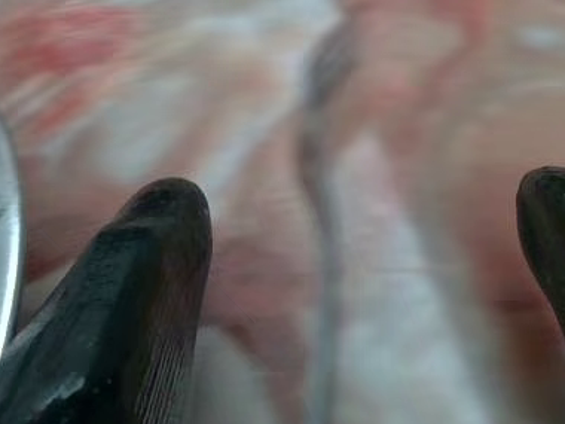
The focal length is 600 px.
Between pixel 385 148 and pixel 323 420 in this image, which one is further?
pixel 385 148

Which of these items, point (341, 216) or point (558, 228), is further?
point (341, 216)

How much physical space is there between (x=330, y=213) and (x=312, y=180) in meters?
0.011

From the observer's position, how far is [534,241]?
0.102 m

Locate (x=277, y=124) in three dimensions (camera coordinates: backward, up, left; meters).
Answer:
(-0.162, 0.024, 0.002)

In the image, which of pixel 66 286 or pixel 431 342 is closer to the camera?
pixel 66 286

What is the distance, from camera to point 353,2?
19.7 cm

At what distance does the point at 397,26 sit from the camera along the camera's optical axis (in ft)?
0.608

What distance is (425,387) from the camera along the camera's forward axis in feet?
0.369

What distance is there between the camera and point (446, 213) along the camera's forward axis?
0.136 m

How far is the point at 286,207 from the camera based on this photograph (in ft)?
0.470

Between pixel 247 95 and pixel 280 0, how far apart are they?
0.169 feet

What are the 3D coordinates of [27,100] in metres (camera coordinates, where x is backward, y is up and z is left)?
(-0.181, 0.034, 0.077)

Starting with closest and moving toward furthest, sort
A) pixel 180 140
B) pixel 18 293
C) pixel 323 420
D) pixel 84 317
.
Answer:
1. pixel 84 317
2. pixel 18 293
3. pixel 323 420
4. pixel 180 140

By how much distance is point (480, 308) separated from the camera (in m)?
0.121

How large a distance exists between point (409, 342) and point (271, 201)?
4.7 centimetres

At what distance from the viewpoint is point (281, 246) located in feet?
0.447

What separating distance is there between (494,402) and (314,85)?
0.098m

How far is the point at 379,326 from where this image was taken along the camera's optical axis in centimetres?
12.1

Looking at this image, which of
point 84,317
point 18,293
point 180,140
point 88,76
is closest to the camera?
point 84,317

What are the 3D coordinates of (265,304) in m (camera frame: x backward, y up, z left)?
(-0.127, -0.019, 0.004)

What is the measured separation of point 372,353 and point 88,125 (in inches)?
4.08

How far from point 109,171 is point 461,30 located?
0.113m
